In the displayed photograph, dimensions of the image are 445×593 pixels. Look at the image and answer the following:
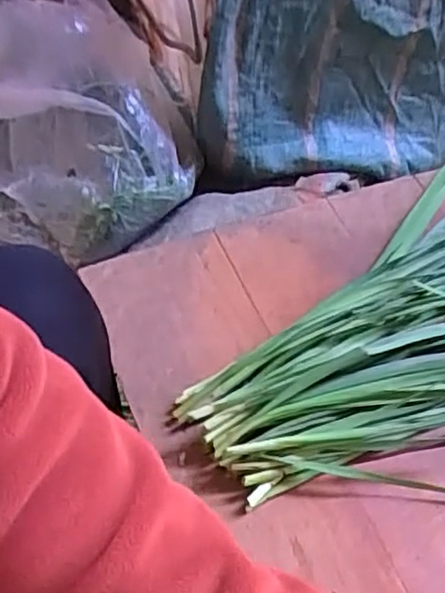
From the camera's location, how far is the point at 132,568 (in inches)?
10.83

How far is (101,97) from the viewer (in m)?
0.892

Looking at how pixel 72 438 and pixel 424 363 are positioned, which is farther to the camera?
pixel 424 363

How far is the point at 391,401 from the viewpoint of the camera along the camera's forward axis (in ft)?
1.439

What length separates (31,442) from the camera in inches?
11.17

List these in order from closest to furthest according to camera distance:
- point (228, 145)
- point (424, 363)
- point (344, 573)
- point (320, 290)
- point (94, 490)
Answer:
point (94, 490)
point (344, 573)
point (424, 363)
point (320, 290)
point (228, 145)

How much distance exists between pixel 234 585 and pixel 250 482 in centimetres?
14.2

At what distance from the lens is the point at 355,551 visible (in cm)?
40.5

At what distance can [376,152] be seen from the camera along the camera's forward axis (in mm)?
1060

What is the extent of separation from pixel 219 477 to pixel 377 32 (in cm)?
71.8

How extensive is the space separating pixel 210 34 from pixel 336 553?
662mm

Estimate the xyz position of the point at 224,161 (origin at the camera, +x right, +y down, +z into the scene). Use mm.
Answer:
(7, -191, 1000)

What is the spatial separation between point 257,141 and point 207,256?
18.70 inches

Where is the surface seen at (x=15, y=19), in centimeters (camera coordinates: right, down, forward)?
(-26.8, -36.1, 97.7)

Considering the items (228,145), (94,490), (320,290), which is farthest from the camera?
(228,145)

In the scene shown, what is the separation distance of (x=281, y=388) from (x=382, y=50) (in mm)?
683

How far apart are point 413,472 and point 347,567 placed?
0.083 m

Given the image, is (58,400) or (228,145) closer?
(58,400)

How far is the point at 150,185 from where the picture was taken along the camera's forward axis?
912 mm

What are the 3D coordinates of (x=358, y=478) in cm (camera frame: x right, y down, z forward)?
(9.2, 12.4, 42.9)

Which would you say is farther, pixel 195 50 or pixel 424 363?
pixel 195 50

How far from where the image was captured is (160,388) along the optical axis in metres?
0.485

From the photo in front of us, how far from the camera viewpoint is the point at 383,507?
1.391ft
